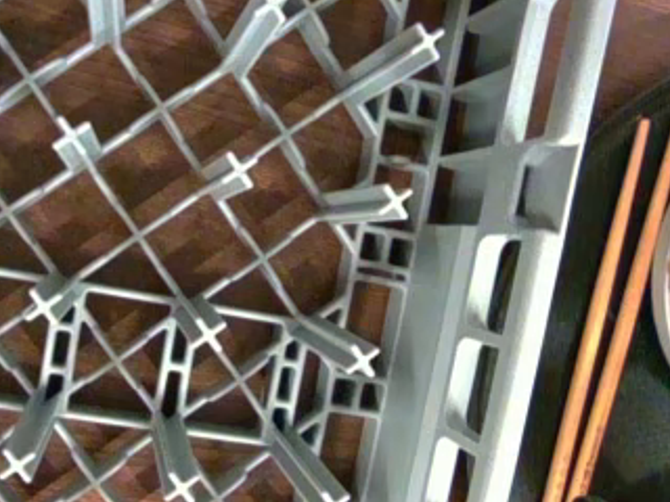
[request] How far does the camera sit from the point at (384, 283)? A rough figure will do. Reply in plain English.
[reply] The estimated depth of the point at (384, 283) from the camera is 31 centimetres.
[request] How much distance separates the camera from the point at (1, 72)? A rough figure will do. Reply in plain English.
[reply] The point at (1, 72) sits 27 centimetres from the camera.
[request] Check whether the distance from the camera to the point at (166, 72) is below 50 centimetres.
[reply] yes
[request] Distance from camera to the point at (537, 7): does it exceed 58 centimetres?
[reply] no
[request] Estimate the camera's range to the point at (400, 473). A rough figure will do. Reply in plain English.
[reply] The distance from the camera to the point at (400, 473) is 29 centimetres.
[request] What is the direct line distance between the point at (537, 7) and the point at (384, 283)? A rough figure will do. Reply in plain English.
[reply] From the point at (537, 7) to the point at (384, 283) it is 12 centimetres.
